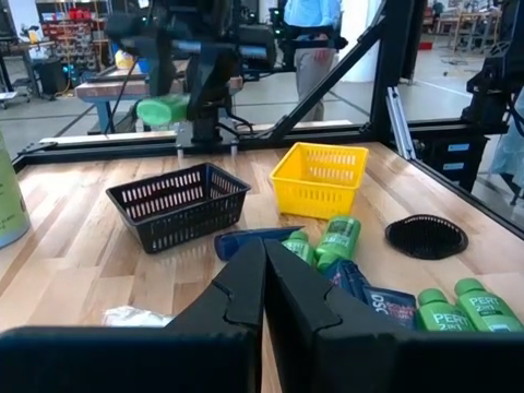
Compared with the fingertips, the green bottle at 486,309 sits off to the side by 19.4 centimetres to the right.
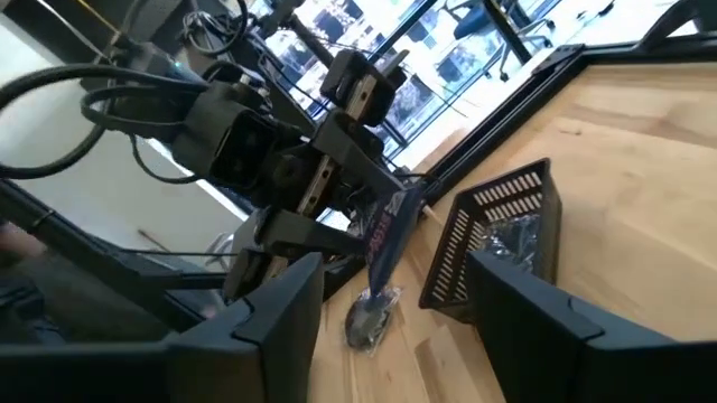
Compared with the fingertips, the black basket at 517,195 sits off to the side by 14.7 centimetres to the right.
